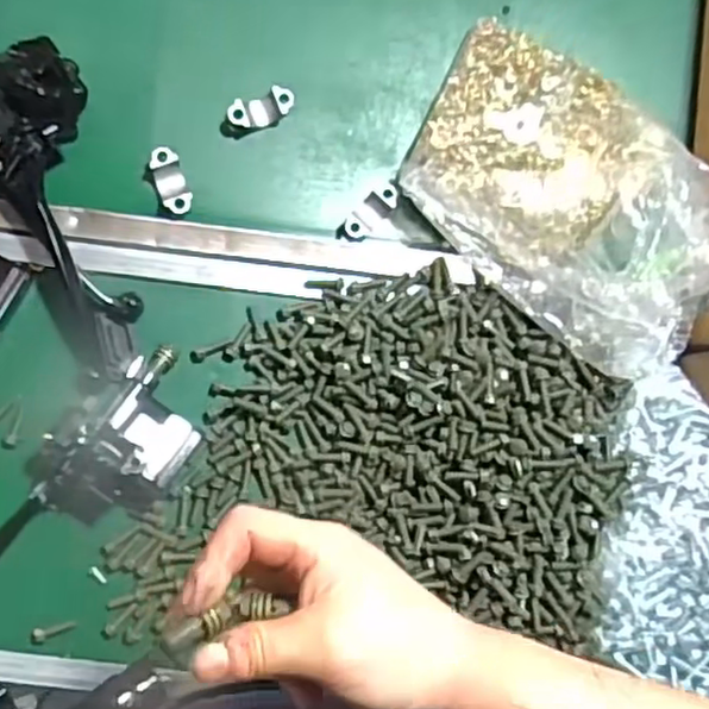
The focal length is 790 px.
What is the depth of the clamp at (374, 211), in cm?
51.3
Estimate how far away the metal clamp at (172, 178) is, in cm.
50.8
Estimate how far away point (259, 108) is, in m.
0.51
